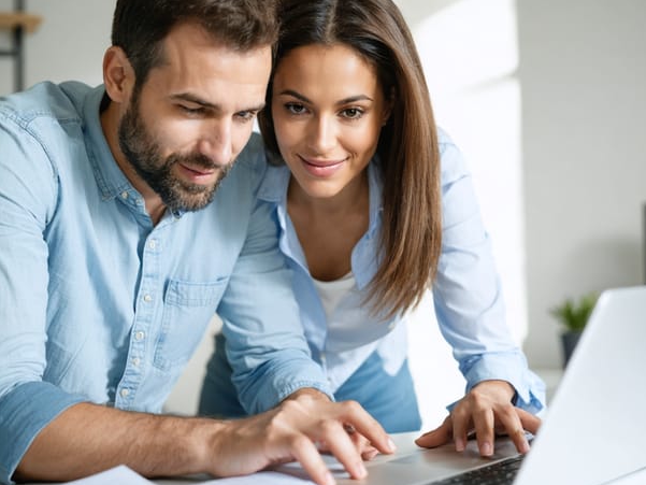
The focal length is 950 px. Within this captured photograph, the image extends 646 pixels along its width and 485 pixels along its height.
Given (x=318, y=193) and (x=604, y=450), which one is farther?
(x=318, y=193)

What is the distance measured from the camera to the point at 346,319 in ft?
5.73

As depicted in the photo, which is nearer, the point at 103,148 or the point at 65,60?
the point at 103,148

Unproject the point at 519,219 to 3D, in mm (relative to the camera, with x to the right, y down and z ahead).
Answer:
(803, -92, 3888)

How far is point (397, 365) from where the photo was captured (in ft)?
6.62

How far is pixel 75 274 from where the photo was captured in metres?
1.28

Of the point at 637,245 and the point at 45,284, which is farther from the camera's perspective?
the point at 637,245

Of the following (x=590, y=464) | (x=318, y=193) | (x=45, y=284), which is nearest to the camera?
(x=590, y=464)

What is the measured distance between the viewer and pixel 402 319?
189 centimetres

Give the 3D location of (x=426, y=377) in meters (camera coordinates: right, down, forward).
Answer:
(0.41, 0.53, 3.76)

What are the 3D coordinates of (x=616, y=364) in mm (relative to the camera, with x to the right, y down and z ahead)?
(259, 107, 843)

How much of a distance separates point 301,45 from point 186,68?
0.28 meters

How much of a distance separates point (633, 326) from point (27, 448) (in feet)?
2.06

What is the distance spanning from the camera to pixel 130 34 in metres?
1.32

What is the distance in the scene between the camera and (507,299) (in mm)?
3878

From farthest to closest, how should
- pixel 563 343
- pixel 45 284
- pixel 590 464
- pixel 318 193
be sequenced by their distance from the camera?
pixel 563 343 > pixel 318 193 > pixel 45 284 > pixel 590 464

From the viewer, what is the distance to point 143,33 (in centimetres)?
129

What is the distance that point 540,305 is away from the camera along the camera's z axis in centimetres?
391

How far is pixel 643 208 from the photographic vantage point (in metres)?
3.98

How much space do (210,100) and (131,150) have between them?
15 cm

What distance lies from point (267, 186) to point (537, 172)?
8.38ft

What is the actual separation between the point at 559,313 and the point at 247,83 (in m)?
2.65

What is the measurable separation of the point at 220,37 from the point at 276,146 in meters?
0.38
